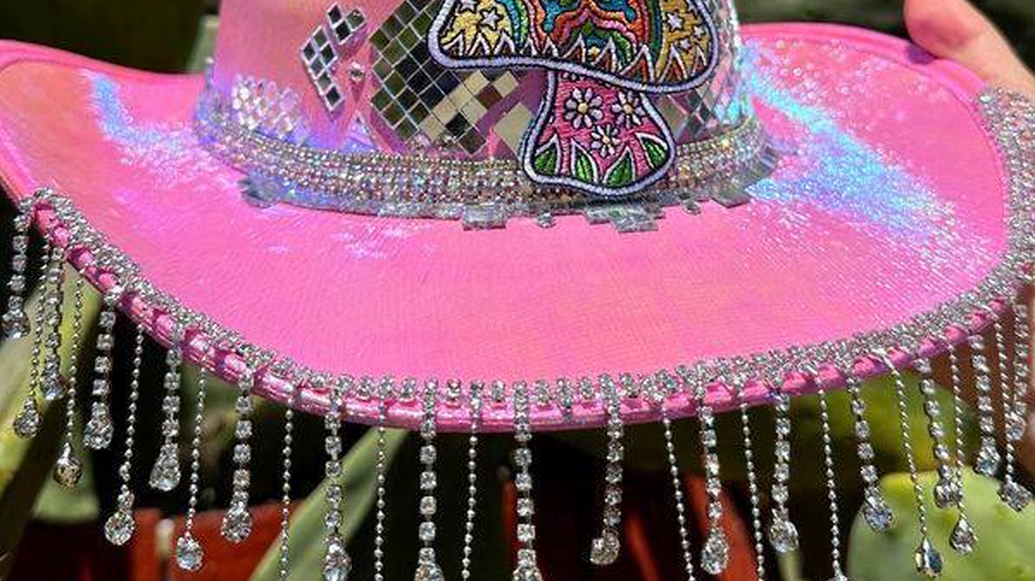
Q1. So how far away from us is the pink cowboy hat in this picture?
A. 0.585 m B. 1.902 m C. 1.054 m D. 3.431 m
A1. A

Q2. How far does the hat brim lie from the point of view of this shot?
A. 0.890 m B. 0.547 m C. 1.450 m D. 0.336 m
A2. B

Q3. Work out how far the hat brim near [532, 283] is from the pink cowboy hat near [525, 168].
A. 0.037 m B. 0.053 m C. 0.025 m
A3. B

